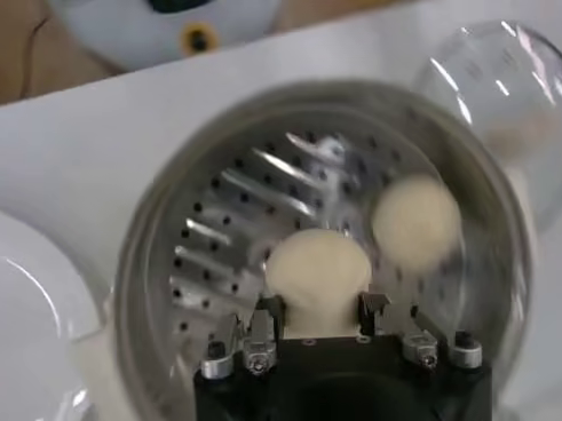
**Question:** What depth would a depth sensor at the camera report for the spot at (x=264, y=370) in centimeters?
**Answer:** ~14.5 cm.

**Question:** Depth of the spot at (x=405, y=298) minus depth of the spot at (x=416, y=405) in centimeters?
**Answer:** ~20.5 cm.

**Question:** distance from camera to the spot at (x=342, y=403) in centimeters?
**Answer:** ~12.6 cm.

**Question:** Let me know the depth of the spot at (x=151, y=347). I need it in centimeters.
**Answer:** ~27.8 cm.

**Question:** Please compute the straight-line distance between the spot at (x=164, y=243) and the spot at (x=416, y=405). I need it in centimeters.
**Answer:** ~21.9 cm.

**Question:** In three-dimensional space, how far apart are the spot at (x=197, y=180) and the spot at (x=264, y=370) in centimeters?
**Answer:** ~18.0 cm.

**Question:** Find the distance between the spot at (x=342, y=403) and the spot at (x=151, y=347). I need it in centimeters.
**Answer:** ~19.4 cm.

